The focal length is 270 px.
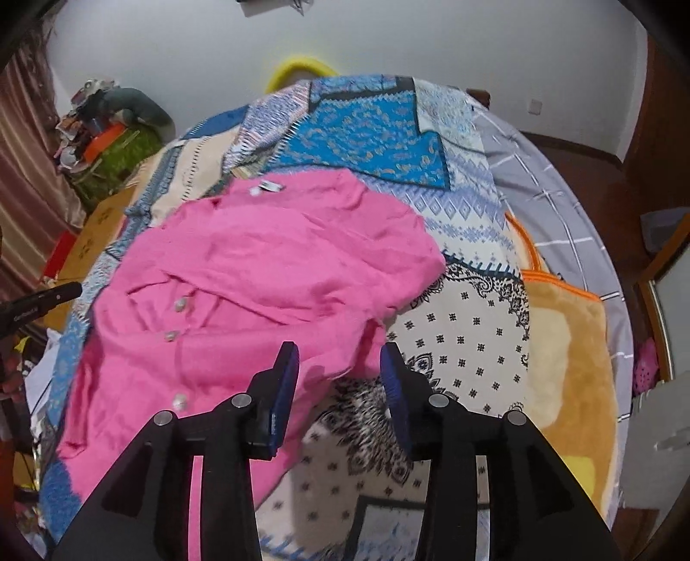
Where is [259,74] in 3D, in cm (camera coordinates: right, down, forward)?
(-39.6, -108.8, 99.8)

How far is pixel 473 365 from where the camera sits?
191mm

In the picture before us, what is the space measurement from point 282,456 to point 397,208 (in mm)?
236

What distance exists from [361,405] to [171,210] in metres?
0.517

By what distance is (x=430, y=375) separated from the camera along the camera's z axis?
0.191 meters

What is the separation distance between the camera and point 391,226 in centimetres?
23.1

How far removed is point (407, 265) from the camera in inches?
7.82

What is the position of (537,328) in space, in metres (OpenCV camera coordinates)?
(0.187, 0.039, 0.194)

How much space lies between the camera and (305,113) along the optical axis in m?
0.467

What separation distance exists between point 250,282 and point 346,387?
4.27 inches

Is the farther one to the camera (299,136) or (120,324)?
(299,136)

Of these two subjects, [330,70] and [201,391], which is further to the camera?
[330,70]

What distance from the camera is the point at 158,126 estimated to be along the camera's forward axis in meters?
1.165

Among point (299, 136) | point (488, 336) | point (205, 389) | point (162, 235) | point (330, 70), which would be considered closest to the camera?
point (205, 389)

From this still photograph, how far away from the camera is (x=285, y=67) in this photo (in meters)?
0.954

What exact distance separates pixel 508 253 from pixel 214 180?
51.6 cm

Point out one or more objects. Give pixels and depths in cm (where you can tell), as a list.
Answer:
- cardigan [258, 267]: 20.5 cm
- grey checked sheet [552, 206]: 27.1 cm
- orange plush blanket [568, 354]

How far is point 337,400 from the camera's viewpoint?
176 mm
